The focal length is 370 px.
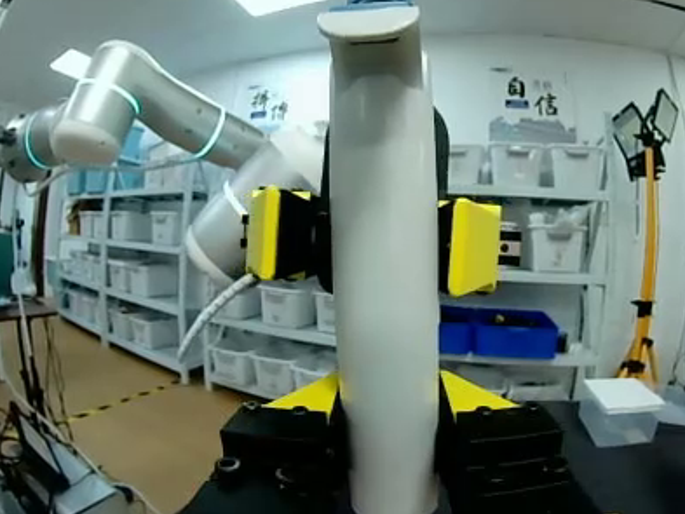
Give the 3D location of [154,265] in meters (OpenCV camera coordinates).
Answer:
(-1.509, 0.081, 2.666)

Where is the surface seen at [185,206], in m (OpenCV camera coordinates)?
(-1.068, -0.326, 2.314)

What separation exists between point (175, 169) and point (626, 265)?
10.229 feet

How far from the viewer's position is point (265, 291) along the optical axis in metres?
2.129

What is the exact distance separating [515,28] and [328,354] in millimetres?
2561

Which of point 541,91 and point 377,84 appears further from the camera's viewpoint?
point 541,91

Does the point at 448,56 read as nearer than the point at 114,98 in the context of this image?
No

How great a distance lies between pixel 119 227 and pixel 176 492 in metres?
2.266

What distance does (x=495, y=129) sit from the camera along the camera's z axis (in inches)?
83.76

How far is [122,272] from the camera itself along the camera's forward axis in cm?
268.5

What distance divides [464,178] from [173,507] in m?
2.033

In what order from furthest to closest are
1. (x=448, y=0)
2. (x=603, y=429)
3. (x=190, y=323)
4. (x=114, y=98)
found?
1. (x=190, y=323)
2. (x=448, y=0)
3. (x=114, y=98)
4. (x=603, y=429)

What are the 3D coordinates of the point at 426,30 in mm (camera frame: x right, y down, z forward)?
(559, -1645, 2255)

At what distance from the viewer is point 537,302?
2.042 metres

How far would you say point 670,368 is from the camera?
161.9 centimetres

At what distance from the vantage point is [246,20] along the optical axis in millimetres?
2263

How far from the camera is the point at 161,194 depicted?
8.253 ft

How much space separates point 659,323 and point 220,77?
403.3 centimetres

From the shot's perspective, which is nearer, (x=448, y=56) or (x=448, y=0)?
(x=448, y=0)

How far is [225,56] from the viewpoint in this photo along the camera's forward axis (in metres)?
2.831

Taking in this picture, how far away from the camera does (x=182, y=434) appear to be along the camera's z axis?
165.2 centimetres

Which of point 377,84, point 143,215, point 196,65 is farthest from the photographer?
point 196,65

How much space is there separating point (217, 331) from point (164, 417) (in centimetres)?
78.5
